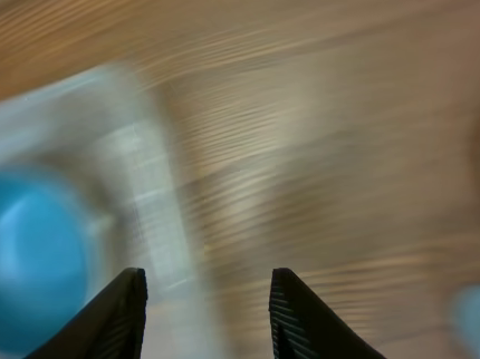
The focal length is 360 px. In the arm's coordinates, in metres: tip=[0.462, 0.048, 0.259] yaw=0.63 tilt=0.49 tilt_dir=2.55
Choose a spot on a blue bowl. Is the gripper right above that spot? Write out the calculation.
Blue bowl: at (11, 249)
Spot straight below the gripper: (251, 201)
Error right in the image ~ -0.258 m
Error up in the image ~ -0.058 m
Image right, in the arm's axes = (cos(yaw), sin(yaw)) = (cos(0.63), sin(0.63)) = (0.808, 0.589)
Image up, in the arm's axes = (-sin(yaw), cos(yaw)) = (-0.589, 0.808)
Move = error right * image right + error up * image up = -0.258 * (0.808, 0.589) + (-0.058) * (-0.589, 0.808) = (-0.174, -0.199) m
Target = tip + move = (0.462, 0.048) + (-0.174, -0.199) = (0.288, -0.151) m
Length of the move = sqrt((-0.174)**2 + (-0.199)**2) = 0.264 m
Lined up (within 0.02 m)? 0.264 >= 0.02, so no
